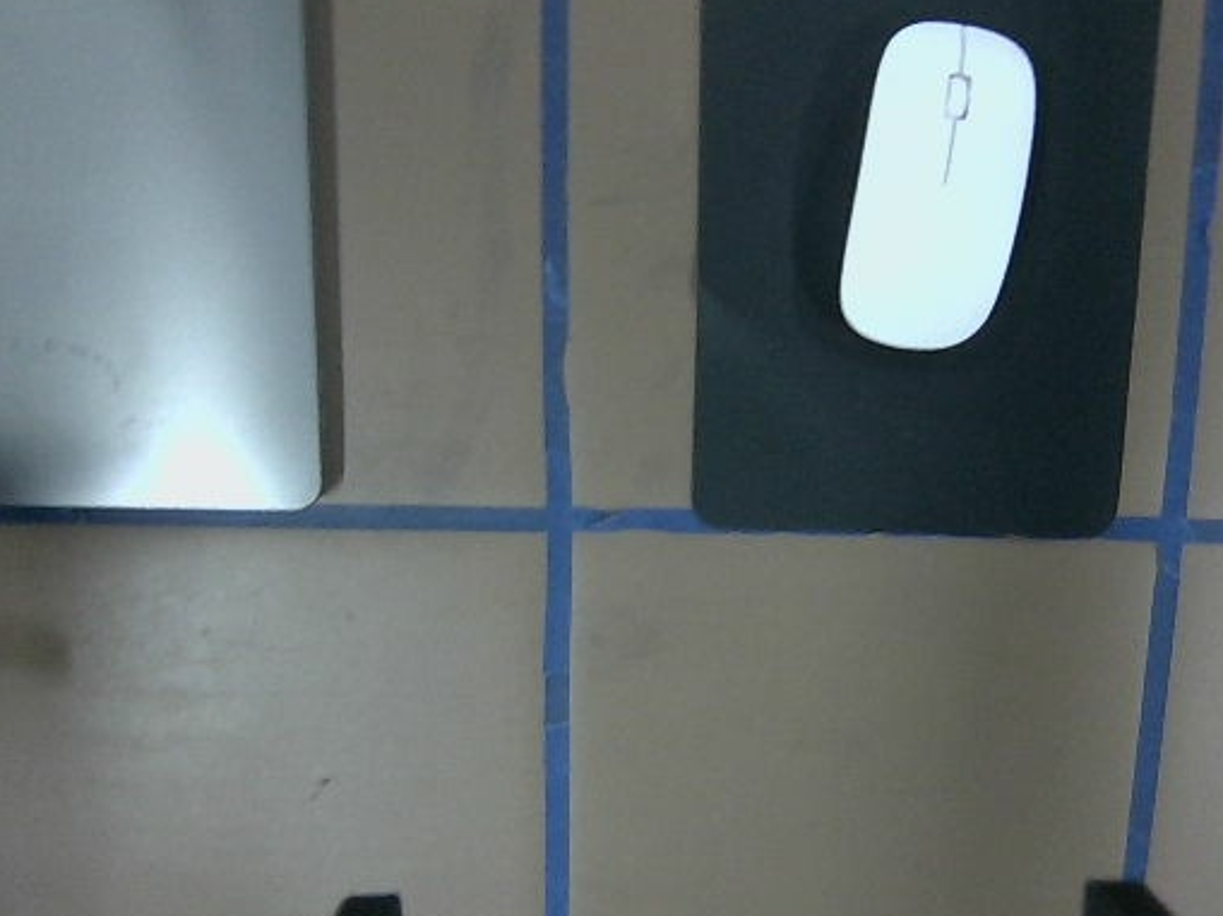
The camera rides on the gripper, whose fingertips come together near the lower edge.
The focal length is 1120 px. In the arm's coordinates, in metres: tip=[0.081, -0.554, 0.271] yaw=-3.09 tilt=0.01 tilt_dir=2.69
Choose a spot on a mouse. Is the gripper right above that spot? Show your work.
Mouse: at (955, 99)
Spot straight below the gripper: (679, 575)
Error right in the picture ≈ 0.098 m
Error up in the picture ≈ 0.168 m
Picture right, in the arm's axes = (cos(yaw), sin(yaw)) = (cos(-3.09), sin(-3.09)) = (-0.999, -0.052)
Picture up, in the arm's axes = (-sin(yaw), cos(yaw)) = (0.052, -0.999)
Move = error right × picture right + error up × picture up = 0.098 × (-0.999, -0.052) + 0.168 × (0.052, -0.999) = (-0.089, -0.173) m
Target = tip + move = (0.081, -0.554) + (-0.089, -0.173) = (-0.008, -0.727) m
Distance to move = √((-0.089)² + (-0.173)²) = 0.195 m
Lined up (within 0.02 m)? 0.195 ≥ 0.02, so no
